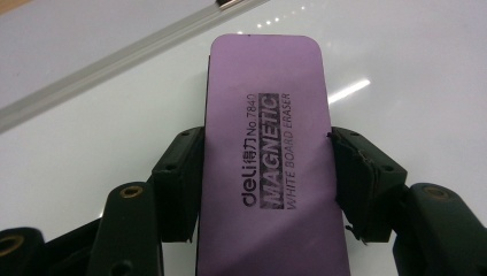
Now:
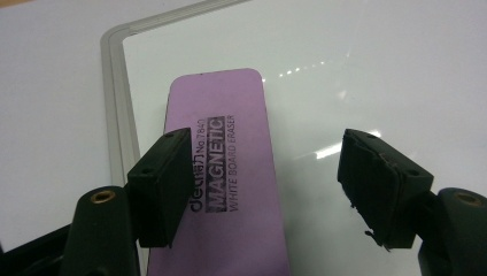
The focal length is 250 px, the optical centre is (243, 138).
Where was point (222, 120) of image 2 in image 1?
moved
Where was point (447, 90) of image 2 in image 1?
hidden
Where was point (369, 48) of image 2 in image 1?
hidden
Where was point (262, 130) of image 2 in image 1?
moved
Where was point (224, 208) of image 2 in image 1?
moved
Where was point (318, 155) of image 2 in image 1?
out of view
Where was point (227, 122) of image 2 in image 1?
moved
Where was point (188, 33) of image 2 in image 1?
[39, 141]
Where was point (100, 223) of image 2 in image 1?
on the gripper
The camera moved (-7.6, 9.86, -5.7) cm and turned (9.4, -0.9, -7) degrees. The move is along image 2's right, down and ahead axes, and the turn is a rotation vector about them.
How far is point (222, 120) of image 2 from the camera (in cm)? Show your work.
Same point in image 1: it moved, so can't triangulate
Estimated depth ≈ 10.9 cm
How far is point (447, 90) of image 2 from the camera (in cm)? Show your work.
Same point in image 1: hidden, so can't triangulate
Estimated depth ≈ 15.6 cm
